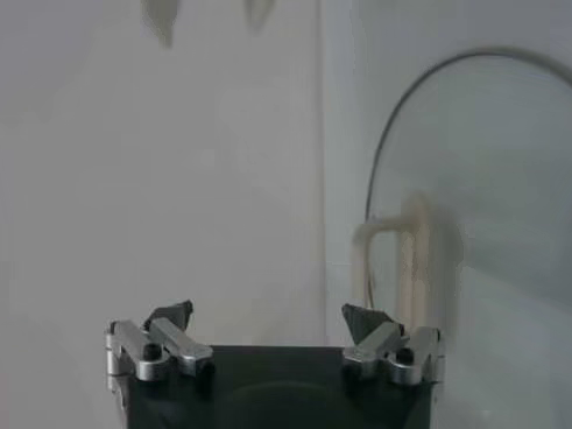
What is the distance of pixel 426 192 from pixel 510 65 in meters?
0.11

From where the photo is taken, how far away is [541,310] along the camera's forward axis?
20.6 centimetres

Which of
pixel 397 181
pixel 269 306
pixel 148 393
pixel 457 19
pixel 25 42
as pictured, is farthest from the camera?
pixel 269 306

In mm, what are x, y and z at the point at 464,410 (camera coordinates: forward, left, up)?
(276, -124, -137)

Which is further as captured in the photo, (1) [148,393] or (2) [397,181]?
(2) [397,181]

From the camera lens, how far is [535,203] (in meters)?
0.20

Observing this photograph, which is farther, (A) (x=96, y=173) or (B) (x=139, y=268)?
(B) (x=139, y=268)

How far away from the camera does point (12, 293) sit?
518mm

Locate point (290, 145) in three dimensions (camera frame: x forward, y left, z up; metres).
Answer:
(0.551, -0.005, 0.099)

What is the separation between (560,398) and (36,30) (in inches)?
23.92

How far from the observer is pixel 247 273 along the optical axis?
1.897 feet

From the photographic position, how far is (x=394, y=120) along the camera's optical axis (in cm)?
33.6

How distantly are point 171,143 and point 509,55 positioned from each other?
0.42 m

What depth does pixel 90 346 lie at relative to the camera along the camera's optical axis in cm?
55.9

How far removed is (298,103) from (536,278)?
0.40 meters

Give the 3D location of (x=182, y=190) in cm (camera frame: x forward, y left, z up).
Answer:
(53.8, 14.9, 3.4)

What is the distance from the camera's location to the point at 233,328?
592mm

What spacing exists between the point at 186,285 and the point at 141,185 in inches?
6.35

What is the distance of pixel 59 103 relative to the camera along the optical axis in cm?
47.9

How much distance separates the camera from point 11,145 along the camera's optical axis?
0.48m

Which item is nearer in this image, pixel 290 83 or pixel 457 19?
pixel 457 19

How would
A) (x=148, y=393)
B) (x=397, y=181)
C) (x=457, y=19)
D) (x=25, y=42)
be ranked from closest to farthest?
1. (x=148, y=393)
2. (x=457, y=19)
3. (x=397, y=181)
4. (x=25, y=42)

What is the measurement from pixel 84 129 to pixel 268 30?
28.3 cm
